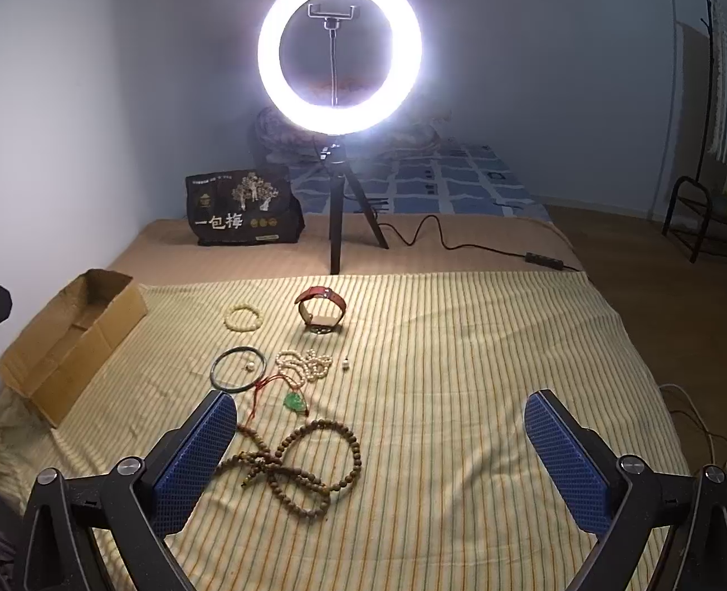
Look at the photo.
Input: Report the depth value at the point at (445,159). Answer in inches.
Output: 47.6
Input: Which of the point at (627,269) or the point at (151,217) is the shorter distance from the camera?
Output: point at (151,217)
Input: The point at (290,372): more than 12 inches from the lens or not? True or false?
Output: true
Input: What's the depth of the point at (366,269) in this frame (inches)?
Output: 21.5
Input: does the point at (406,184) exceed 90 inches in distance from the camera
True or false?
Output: false
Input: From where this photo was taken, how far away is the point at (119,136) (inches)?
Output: 23.4
